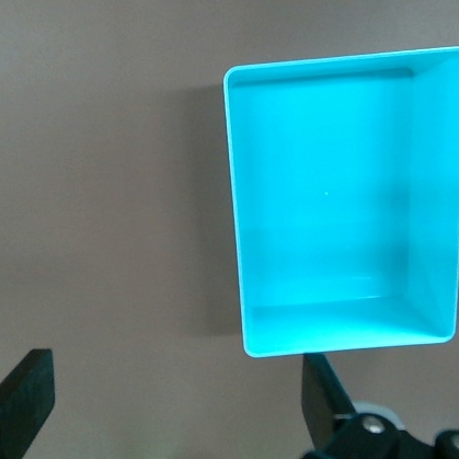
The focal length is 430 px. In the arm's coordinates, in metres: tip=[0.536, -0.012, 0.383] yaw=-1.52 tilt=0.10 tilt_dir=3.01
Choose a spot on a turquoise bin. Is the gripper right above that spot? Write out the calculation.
Turquoise bin: pixel (346, 146)
Going straight down, the gripper lands at: (203, 186)
Error right in the image ≈ 0.180 m
Error up in the image ≈ 0.050 m
Image right, in the arm's axes = (cos(yaw), sin(yaw)) = (cos(-1.52), sin(-1.52)) = (0.051, -0.999)
Image up, in the arm's axes = (-sin(yaw), cos(yaw)) = (0.999, 0.051)
Move = error right × image right + error up × image up = 0.180 × (0.051, -0.999) + 0.050 × (0.999, 0.051) = (0.059, -0.177) m
Goal = tip + move = (0.536, -0.012) + (0.059, -0.177) = (0.595, -0.189) m
Length of the move = √(0.059² + (-0.177)²) = 0.187 m
Lined up (within 0.02 m)? 0.187 ≥ 0.02, so no
